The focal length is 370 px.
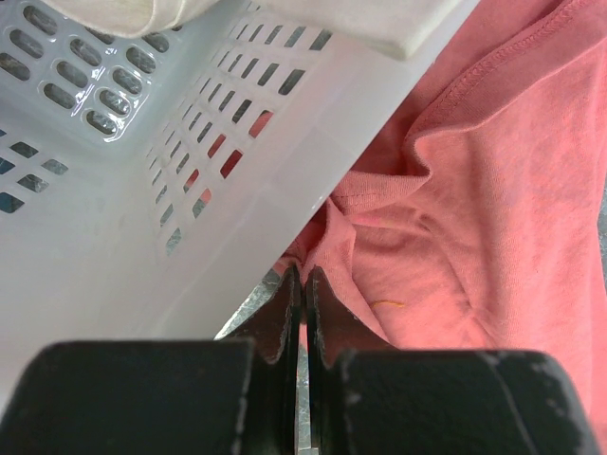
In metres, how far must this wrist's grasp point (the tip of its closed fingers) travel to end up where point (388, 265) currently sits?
0.071

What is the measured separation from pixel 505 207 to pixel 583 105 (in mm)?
63

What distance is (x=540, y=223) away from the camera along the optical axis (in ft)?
0.656

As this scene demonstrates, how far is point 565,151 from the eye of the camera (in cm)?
19.0

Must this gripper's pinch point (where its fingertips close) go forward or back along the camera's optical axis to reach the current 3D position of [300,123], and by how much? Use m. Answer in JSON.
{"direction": "back", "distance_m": 0.076}

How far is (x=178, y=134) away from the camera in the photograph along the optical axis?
15.6 cm

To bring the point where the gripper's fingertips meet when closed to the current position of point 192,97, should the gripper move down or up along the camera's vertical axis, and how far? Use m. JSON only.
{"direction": "up", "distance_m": 0.076}

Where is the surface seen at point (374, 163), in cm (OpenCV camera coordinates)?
(3.3, -3.3, 19.0)

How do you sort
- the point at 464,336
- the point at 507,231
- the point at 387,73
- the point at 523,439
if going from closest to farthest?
1. the point at 523,439
2. the point at 387,73
3. the point at 507,231
4. the point at 464,336

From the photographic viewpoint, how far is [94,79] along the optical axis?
156mm

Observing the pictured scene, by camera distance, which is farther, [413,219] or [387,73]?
[413,219]

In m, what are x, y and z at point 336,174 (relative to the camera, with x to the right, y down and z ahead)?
(0.005, -0.010, 0.069)

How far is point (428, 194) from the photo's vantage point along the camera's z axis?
0.194m

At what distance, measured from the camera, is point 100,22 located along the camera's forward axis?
0.117 meters

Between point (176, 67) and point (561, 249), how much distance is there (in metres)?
0.226

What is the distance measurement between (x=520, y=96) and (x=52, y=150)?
206 mm

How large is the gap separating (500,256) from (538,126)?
0.225ft

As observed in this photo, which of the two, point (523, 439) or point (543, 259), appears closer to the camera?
point (523, 439)

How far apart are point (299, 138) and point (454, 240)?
158 millimetres

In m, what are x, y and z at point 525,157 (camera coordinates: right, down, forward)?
(0.108, -0.036, 0.184)

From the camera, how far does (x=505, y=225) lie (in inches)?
7.55

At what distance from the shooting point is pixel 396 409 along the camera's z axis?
30 millimetres

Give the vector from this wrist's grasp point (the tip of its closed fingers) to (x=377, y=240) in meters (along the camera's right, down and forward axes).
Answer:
(0.039, -0.013, 0.050)

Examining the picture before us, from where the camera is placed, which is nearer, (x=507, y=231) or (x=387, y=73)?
(x=387, y=73)

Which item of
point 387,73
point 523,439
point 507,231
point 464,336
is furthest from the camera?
point 464,336

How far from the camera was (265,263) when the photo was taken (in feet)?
0.244

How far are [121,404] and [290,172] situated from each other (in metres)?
0.050
